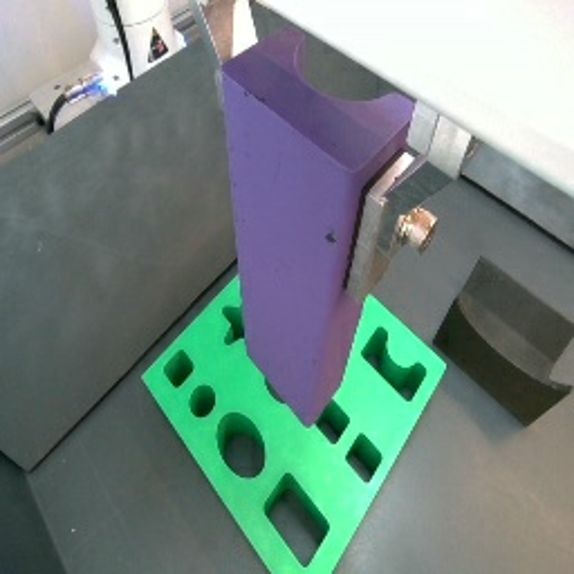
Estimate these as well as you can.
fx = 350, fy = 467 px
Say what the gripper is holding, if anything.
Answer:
The gripper is holding a long purple block with a curved notch in one end.
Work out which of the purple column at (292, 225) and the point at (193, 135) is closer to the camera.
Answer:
The purple column at (292, 225) is in front.
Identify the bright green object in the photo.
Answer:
It is a flat board with variously shaped holes cut into it.
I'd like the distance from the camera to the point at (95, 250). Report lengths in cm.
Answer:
Its depth is about 37.3 cm.
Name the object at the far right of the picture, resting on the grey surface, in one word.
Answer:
Block
